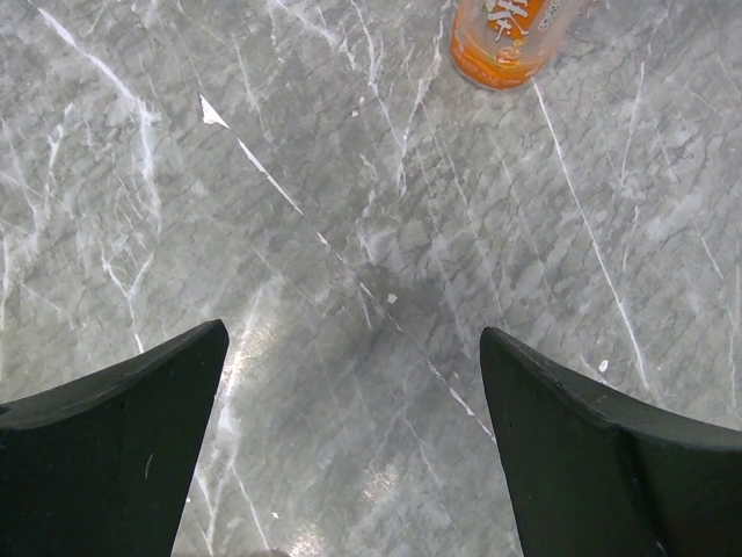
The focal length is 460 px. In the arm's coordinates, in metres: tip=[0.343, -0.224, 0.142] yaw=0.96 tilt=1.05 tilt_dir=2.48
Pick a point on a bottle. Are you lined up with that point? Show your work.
Bottle: at (503, 40)
Spot straight below the gripper: (341, 346)
Gap right in the image ≈ 0.085 m
Gap up in the image ≈ 0.170 m
Image right, in the arm's axes = (cos(yaw), sin(yaw)) = (cos(0.96), sin(0.96)) = (0.574, 0.819)
Image up, in the arm's axes = (-sin(yaw), cos(yaw)) = (-0.819, 0.574)
Move = gap right × image right + gap up × image up = 0.085 × (0.574, 0.819) + 0.170 × (-0.819, 0.574) = (-0.090, 0.167) m
Goal = tip + move = (0.343, -0.224) + (-0.090, 0.167) = (0.253, -0.057) m
Distance to move = √((-0.090)² + 0.167²) = 0.190 m
Lined up (within 0.02 m)? 0.190 ≥ 0.02, so no
